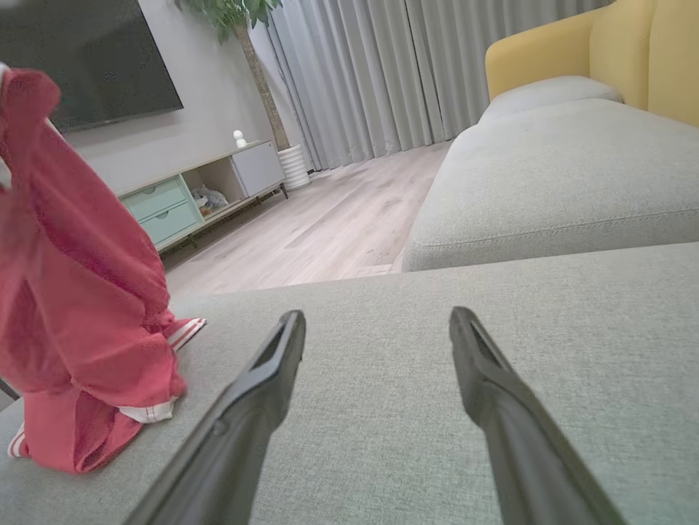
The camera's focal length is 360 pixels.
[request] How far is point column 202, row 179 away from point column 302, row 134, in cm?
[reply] 152.8 centimetres.
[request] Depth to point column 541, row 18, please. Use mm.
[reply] 2821 millimetres.
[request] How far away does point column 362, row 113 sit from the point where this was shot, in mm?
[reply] 3705 millimetres.
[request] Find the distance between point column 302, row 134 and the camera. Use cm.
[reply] 402.4 centimetres.
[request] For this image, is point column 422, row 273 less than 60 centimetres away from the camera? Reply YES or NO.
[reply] YES.
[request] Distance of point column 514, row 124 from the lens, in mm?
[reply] 1043 millimetres.
